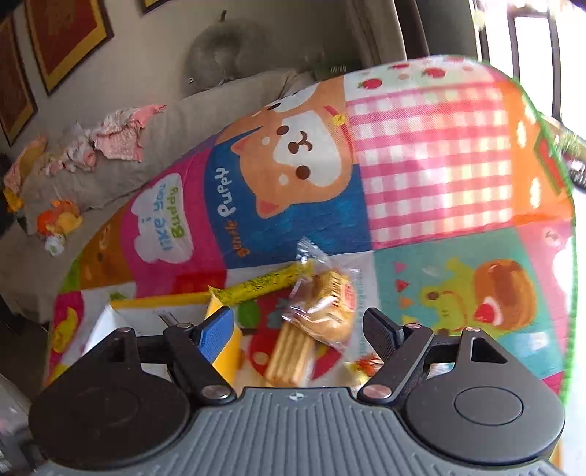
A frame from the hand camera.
- nearer to lens (the surface at <253, 278> / the surface at <337, 102>): surface at <337, 102>
- the surface at <278, 177> range from camera (mm): 328
- the surface at <308, 220> depth estimate (mm): 333
- spatial distance the surface at <184, 95> to the surface at <82, 340> (mm): 1036
